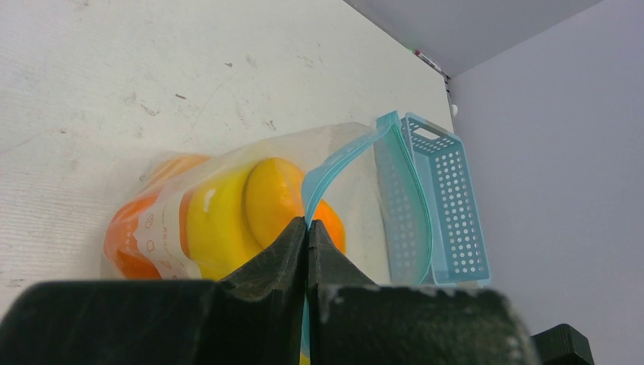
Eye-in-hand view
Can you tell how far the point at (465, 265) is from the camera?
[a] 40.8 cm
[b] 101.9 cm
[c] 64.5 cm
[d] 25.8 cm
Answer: c
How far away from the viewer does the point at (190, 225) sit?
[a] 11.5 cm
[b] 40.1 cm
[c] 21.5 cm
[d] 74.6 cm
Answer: c
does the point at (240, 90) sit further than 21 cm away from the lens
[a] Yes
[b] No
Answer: a
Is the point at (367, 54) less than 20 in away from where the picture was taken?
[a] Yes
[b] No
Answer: b
